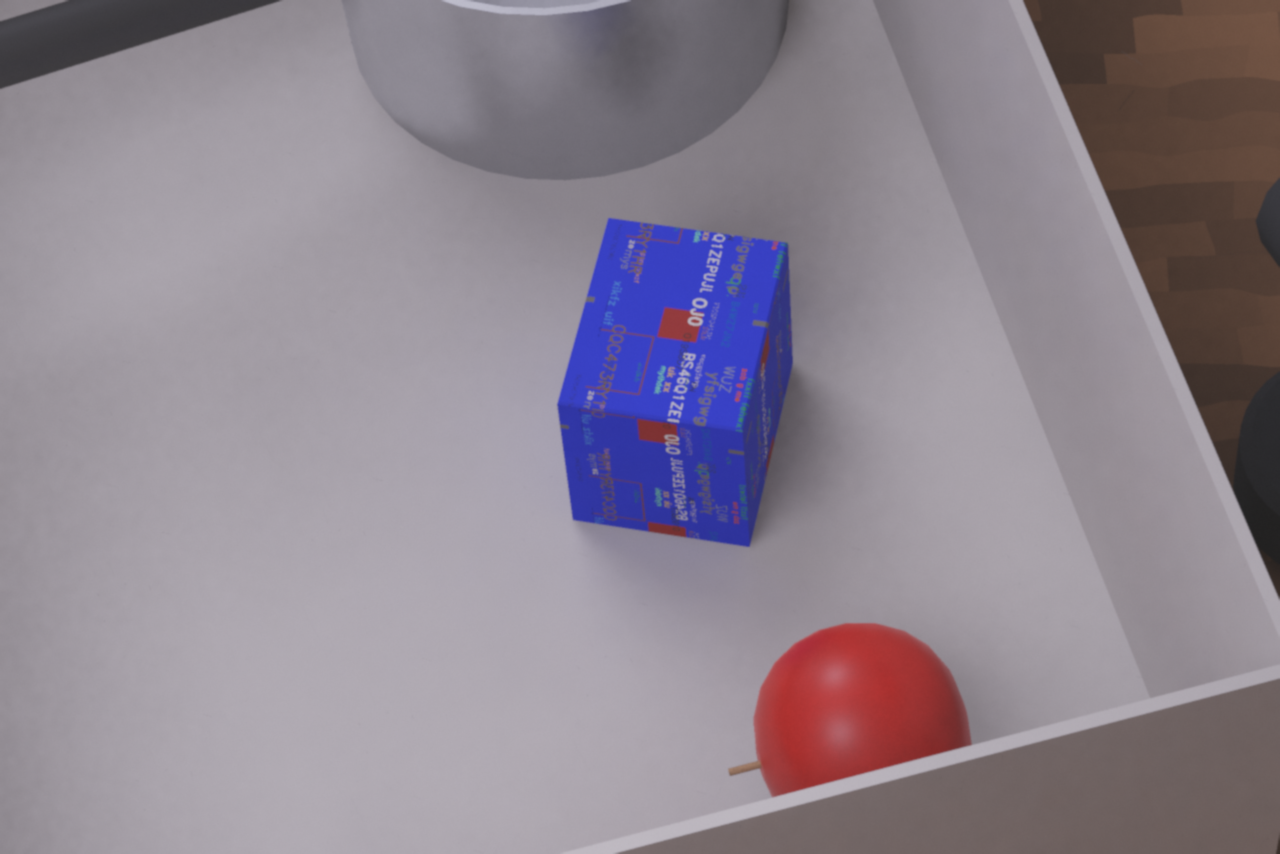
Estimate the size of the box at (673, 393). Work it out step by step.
Physical span ≈ 10.3 cm
Edges: (652, 531), (698, 230)
Span in pixels = √((698 − 652)² + (531 − 230)²) = 304 px
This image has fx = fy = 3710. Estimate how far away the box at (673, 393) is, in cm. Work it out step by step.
Depth = focal length × physical span ÷ span in pixels = 3710 × 10.3 ÷ 304 = 125.7 cm
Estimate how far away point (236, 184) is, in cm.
135.0
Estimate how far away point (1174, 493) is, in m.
1.106
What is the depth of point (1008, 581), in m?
1.237
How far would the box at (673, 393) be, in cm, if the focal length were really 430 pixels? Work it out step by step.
Depth = focal length × physical span ÷ span in pixels = 430 × 10.3 ÷ 304 = 14.6 cm
